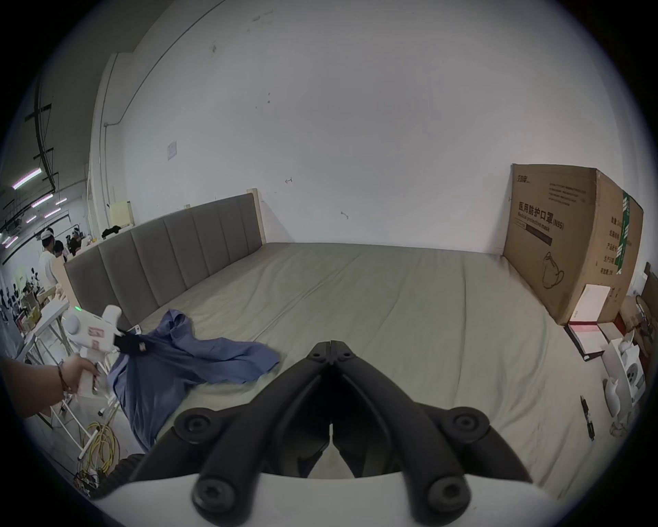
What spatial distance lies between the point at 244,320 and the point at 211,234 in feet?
1.928

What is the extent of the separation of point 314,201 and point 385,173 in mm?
428

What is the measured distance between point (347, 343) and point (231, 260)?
2.851 feet

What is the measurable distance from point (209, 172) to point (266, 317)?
1.387 m

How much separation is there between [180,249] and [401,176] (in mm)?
1116

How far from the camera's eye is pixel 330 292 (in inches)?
25.75

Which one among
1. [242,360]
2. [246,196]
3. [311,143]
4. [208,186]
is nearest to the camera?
[242,360]

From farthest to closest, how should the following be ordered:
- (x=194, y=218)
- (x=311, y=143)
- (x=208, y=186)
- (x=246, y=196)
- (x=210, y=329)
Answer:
(x=208, y=186), (x=246, y=196), (x=311, y=143), (x=194, y=218), (x=210, y=329)

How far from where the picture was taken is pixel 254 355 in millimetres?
414

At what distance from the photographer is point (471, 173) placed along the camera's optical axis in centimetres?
72.5

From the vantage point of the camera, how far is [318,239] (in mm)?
1184

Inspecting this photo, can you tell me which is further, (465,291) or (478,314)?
(465,291)

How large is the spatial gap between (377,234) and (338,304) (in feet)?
1.940

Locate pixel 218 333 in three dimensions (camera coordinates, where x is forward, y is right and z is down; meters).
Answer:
(0.488, -0.325, 0.204)

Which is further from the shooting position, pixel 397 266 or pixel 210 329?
pixel 397 266

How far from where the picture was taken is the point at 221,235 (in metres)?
0.947

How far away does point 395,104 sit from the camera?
2.336 feet

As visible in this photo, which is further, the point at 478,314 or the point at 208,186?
the point at 208,186

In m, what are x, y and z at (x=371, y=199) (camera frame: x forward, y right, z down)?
(0.973, 0.223, -0.341)

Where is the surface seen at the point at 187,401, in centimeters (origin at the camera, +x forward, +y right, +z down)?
(28.0, -31.2, 30.2)

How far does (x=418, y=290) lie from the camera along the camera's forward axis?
0.606 m

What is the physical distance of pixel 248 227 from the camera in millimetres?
1141

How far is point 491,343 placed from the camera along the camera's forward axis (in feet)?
1.128
